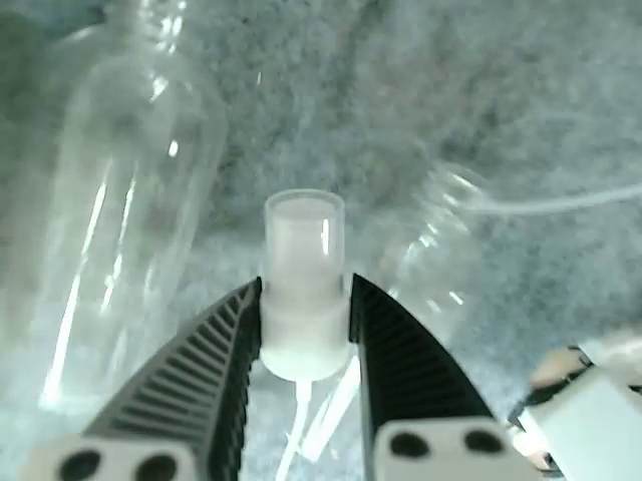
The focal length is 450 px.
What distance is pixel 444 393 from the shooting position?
3.48 inches

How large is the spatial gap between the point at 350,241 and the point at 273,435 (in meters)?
0.117

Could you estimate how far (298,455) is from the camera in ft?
0.778

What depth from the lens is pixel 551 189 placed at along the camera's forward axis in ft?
0.561

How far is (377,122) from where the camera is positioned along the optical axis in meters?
0.151

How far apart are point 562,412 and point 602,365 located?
30mm

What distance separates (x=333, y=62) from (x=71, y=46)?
7.6cm

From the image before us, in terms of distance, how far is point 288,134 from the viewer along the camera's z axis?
150 mm

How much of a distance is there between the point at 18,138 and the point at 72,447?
109mm

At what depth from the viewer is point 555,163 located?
166 mm

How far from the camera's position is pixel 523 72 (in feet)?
0.483

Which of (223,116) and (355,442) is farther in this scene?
(355,442)

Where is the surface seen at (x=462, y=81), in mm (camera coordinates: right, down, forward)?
(46, -52, 147)

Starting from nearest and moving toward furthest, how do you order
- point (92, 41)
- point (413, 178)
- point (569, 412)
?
point (92, 41) < point (413, 178) < point (569, 412)

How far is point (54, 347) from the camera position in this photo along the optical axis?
18.6 centimetres

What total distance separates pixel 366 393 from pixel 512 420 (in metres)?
0.182

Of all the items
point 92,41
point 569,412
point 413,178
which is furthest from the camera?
point 569,412

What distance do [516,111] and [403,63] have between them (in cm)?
4.3

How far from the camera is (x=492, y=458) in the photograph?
72 mm

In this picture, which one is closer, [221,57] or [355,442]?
[221,57]

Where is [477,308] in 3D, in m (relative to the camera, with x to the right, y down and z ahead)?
(0.069, 0.029, 0.198)

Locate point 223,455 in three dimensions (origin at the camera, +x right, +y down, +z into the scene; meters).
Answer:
(-0.018, 0.039, 0.084)
